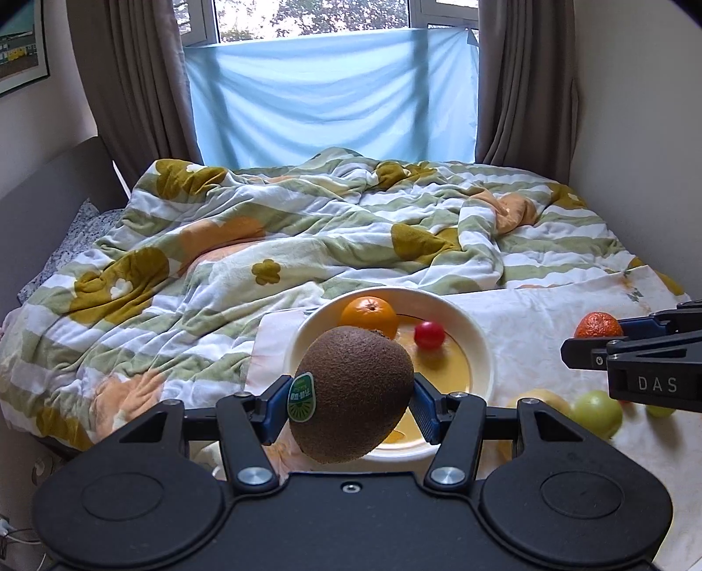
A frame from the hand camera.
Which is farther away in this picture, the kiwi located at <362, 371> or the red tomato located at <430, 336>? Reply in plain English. Of the two, the kiwi located at <362, 371> and the red tomato located at <430, 336>, the farther is the red tomato.
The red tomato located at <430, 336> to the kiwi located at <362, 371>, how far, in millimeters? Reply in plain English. Going straight from the red tomato located at <430, 336> to the kiwi located at <362, 371> covers 208 mm.
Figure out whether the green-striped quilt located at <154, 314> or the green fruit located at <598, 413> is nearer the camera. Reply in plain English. Comparing the green fruit located at <598, 413> and the green-striped quilt located at <154, 314>, the smaller distance from the camera belongs to the green fruit.
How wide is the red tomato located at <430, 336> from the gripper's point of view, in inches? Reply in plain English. The red tomato located at <430, 336> is approximately 1.3 in in width.
